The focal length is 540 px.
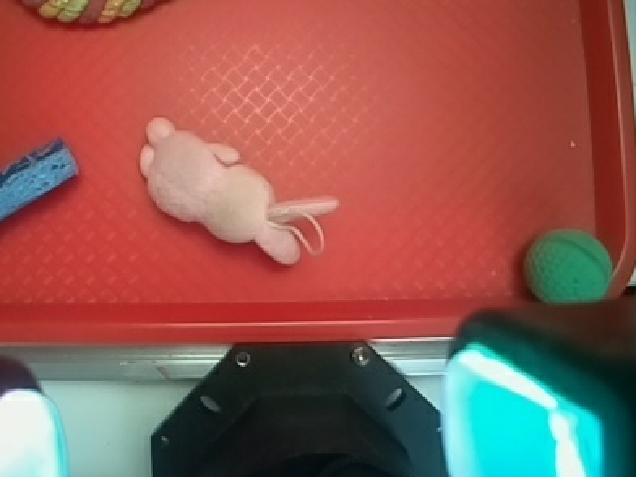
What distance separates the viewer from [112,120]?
26.7 cm

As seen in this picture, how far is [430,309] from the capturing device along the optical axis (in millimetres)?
286

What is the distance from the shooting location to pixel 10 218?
0.860 feet

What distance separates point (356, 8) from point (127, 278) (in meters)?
0.188

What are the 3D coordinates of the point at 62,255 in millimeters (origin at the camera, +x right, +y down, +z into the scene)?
(-132, 10, 267)

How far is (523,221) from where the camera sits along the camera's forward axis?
29.9 centimetres

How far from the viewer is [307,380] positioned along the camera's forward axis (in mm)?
265

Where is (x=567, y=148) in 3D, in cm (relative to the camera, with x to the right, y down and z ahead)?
(13.8, -4.9, 30.3)

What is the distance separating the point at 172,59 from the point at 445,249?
17.6 centimetres

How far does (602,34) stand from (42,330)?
0.339m

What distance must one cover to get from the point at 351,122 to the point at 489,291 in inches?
4.57

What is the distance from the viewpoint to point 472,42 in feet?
0.962

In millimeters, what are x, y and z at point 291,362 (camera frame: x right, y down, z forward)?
(-13, 61, 268)

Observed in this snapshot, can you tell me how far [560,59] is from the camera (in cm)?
30.2

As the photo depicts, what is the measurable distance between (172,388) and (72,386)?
0.053 meters

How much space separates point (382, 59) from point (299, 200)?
0.088 metres

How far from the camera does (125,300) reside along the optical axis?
27.3 centimetres

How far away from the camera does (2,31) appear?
10.15 inches
